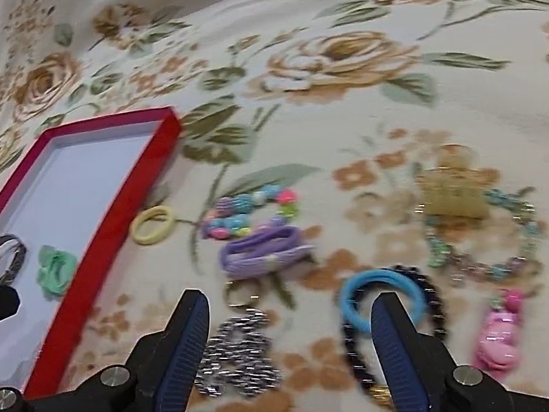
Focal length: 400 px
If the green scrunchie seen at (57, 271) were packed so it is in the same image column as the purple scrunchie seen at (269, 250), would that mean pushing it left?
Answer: no
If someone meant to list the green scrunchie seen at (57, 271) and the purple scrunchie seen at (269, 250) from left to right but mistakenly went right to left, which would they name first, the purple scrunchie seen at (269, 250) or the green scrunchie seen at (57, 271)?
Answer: the purple scrunchie
